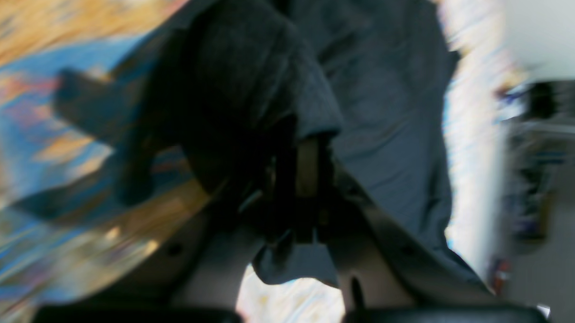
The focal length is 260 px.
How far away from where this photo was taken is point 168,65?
163 mm

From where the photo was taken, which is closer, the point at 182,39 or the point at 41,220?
the point at 41,220

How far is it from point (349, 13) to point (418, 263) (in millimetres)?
285

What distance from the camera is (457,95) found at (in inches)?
21.72

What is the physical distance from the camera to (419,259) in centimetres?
6.1

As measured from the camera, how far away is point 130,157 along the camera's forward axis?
15.2 cm

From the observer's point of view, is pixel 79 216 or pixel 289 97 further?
pixel 79 216

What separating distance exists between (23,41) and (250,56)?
4.20 inches

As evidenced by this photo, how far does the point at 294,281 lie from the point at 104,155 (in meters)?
0.195

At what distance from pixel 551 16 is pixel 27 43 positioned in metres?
0.987

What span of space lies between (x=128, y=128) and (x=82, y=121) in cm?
2.1

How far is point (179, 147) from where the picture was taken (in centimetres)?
17.0

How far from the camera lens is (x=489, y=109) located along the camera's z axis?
0.765 metres

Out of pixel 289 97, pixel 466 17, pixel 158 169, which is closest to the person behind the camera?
pixel 289 97

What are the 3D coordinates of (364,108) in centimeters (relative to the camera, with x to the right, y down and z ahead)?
(8.6, -5.9, 28.6)

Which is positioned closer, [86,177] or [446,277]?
[446,277]

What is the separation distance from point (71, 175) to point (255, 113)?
103mm

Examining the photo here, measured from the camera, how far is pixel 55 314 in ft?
0.132

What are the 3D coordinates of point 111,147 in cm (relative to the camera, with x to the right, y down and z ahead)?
(-9.7, -0.8, 14.6)

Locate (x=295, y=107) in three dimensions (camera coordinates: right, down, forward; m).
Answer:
(0.004, -0.023, 0.113)

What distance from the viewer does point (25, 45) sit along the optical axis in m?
0.123

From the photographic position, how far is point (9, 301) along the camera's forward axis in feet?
0.397

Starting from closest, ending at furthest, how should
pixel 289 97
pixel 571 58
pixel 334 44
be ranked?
pixel 289 97 < pixel 334 44 < pixel 571 58
